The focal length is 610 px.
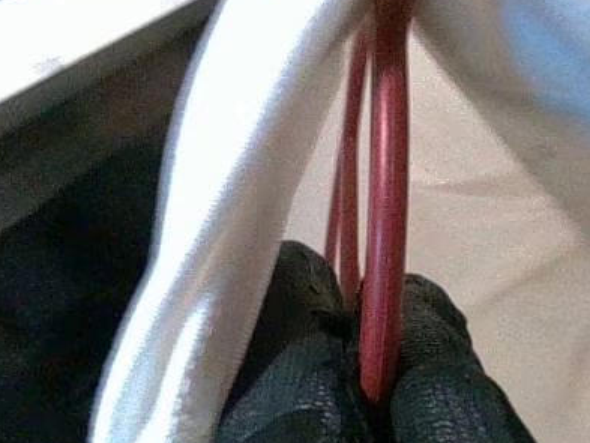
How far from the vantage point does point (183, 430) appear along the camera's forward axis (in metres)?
0.07

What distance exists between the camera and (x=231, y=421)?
6.7 cm

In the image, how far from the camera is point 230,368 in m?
0.07

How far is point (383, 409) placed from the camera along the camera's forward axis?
0.06m

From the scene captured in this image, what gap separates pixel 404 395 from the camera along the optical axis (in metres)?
0.06
